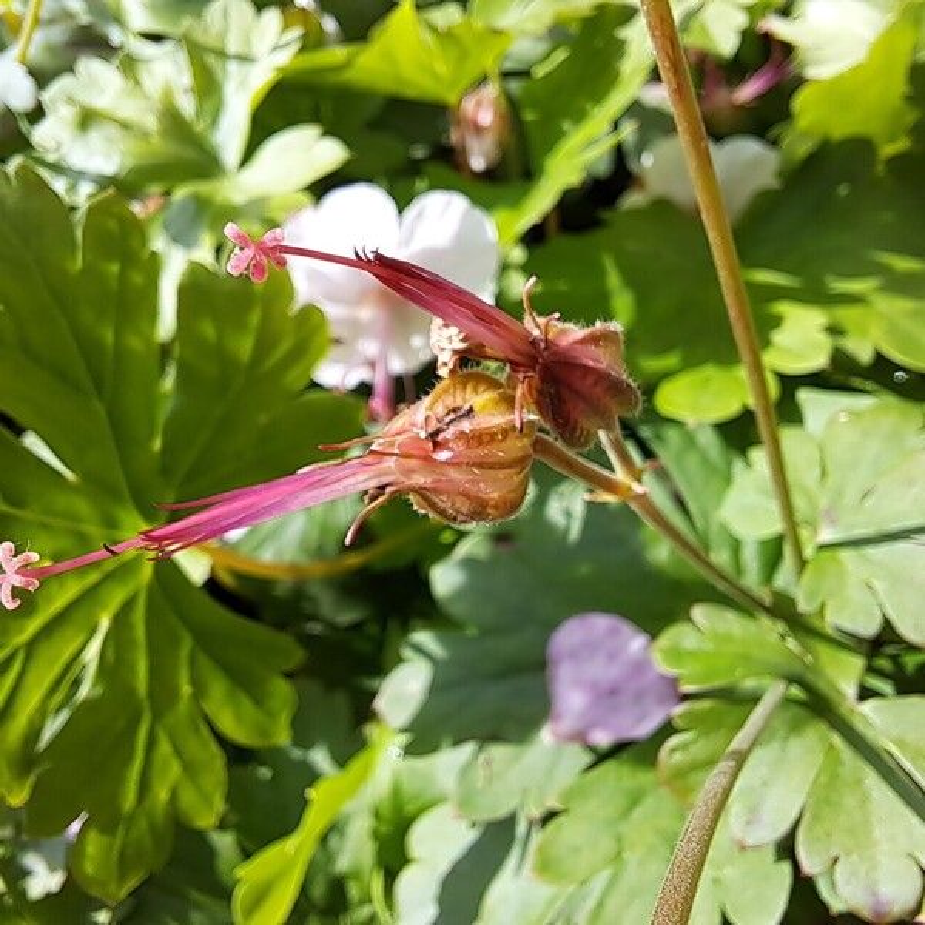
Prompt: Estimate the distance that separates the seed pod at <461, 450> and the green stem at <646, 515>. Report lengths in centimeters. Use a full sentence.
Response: The actual distance between the seed pod at <461, 450> and the green stem at <646, 515> is close to 2.3 centimetres.

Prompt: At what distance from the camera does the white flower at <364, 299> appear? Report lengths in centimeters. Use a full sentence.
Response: The white flower at <364, 299> has a depth from the camera of 16.2 centimetres.

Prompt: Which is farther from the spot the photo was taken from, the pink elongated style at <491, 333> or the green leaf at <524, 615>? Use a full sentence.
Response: Between the pink elongated style at <491, 333> and the green leaf at <524, 615>, the one lying at greater depth is the green leaf.

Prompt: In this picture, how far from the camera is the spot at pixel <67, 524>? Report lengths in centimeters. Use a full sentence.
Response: The distance between the lens and the spot at pixel <67, 524> is 15.3 centimetres.

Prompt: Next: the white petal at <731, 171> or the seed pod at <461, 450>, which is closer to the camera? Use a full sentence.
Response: Checking the white petal at <731, 171> against the seed pod at <461, 450>, the one with less depth is the seed pod.

